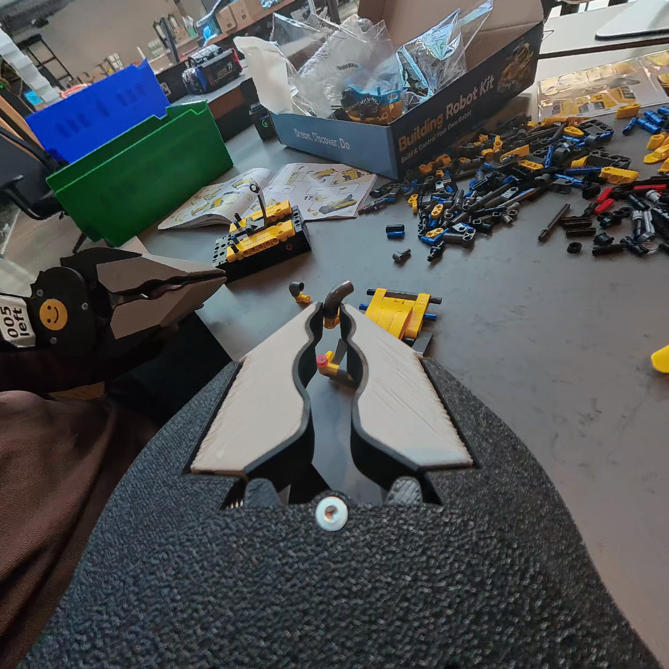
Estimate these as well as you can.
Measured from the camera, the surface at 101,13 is 416 centimetres away.
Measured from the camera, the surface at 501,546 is 5 centimetres away.
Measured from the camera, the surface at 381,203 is 30 centimetres away.
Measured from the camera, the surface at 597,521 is 12 centimetres away.
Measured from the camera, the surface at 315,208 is 34 centimetres away.
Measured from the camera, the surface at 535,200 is 24 centimetres away.
